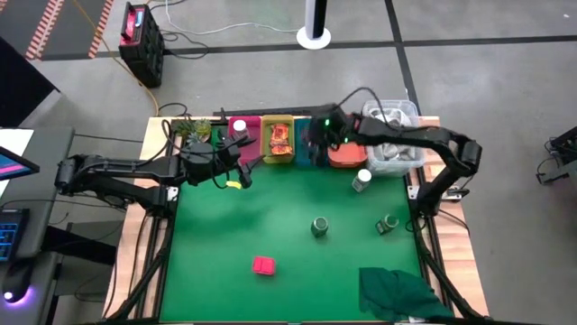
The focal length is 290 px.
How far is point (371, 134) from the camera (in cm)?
74.9
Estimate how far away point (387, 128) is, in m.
0.747
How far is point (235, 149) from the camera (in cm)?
74.0
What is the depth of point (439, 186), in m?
0.828
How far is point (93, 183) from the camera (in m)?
0.748
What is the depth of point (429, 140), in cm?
68.4
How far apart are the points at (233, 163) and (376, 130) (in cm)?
38.8
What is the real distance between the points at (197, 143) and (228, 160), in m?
0.086
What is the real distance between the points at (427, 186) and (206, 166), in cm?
67.5
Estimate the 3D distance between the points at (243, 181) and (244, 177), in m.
0.010
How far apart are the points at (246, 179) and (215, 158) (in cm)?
9.9
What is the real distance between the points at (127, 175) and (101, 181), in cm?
12.0
